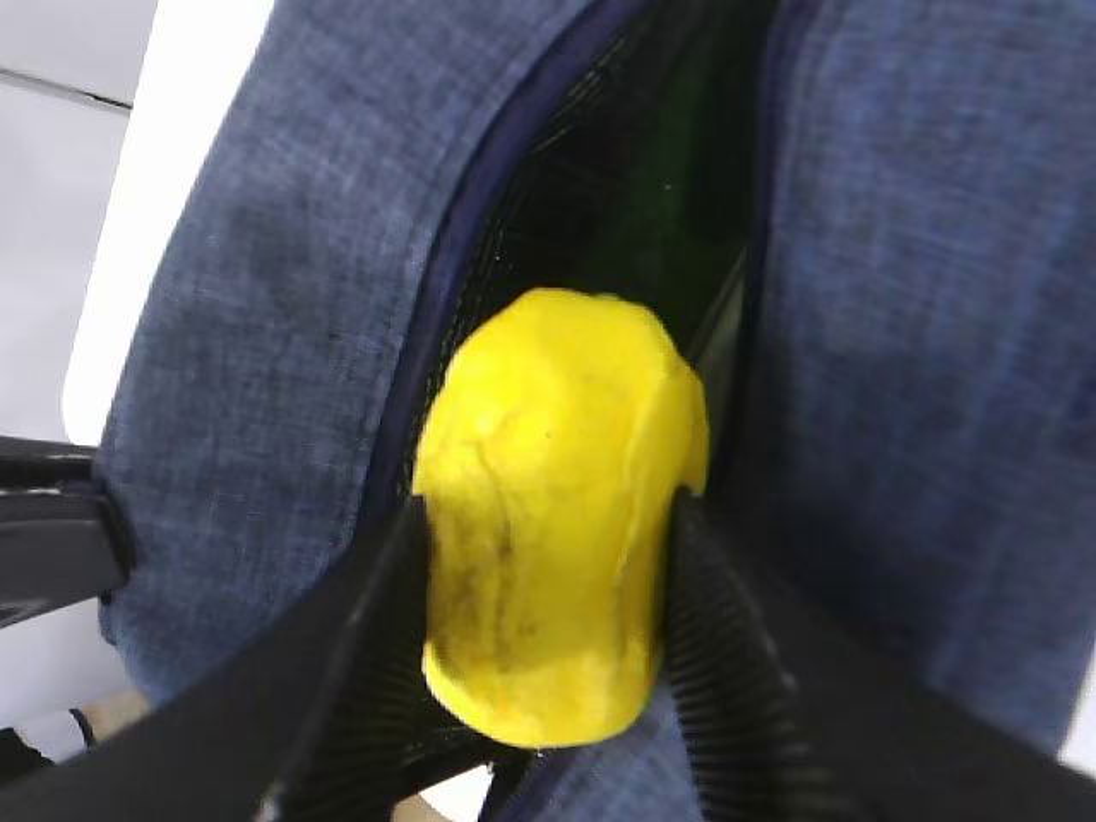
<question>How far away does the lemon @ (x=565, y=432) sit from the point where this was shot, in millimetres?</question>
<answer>Approx. 106 millimetres.</answer>
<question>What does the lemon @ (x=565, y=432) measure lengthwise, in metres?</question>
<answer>Approx. 0.062 metres.</answer>
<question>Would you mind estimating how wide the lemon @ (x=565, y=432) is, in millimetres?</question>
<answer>Approx. 36 millimetres.</answer>
